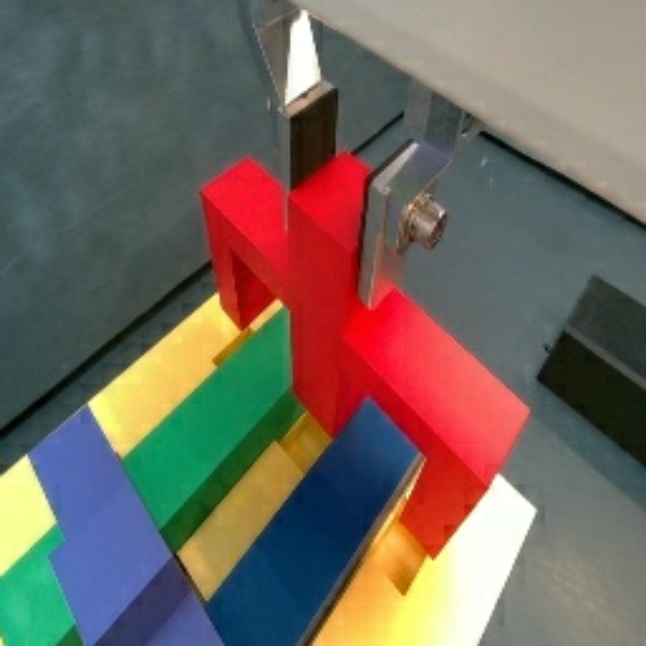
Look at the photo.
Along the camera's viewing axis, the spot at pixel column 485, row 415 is fourteen centimetres out.
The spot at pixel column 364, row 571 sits twenty centimetres from the camera.
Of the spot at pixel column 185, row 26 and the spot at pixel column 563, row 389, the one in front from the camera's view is the spot at pixel column 563, row 389.
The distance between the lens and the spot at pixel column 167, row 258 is thirty-six centimetres.
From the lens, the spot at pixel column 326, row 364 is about seventeen centimetres away.
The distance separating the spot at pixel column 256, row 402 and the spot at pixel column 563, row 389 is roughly twenty-five centimetres.
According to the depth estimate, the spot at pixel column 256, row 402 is twenty-two centimetres from the camera.
